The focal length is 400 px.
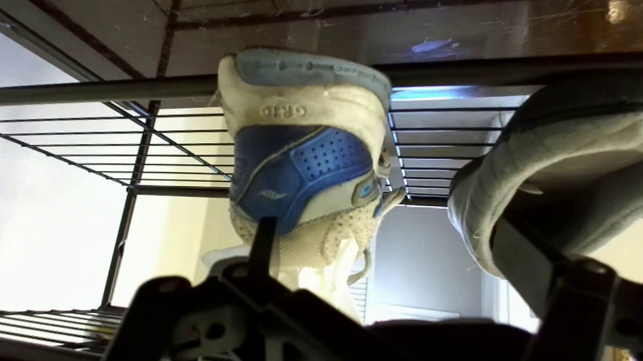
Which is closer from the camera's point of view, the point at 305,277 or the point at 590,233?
the point at 305,277

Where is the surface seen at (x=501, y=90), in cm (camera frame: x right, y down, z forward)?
(9.4, -4.7, 21.3)

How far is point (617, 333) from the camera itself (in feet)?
0.387

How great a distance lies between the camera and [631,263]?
3.373ft

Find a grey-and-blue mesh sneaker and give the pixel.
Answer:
(300, 165)

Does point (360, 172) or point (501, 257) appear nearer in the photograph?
point (501, 257)

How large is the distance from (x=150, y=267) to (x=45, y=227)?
15.18 inches

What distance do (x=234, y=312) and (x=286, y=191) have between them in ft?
0.213

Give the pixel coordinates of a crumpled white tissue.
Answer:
(326, 278)

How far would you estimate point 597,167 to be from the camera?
8.74 inches

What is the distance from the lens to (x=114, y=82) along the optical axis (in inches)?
10.68

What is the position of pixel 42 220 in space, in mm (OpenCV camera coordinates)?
(-579, 83, 827)

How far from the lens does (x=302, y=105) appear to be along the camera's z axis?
16.9cm

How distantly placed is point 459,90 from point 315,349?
0.177 meters

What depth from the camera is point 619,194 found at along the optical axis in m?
0.221

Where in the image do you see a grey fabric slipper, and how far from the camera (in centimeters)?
(553,143), 18.5 centimeters

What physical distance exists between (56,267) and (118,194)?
0.738 ft

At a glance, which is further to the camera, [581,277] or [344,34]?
[344,34]

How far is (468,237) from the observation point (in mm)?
282

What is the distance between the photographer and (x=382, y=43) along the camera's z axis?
445 millimetres
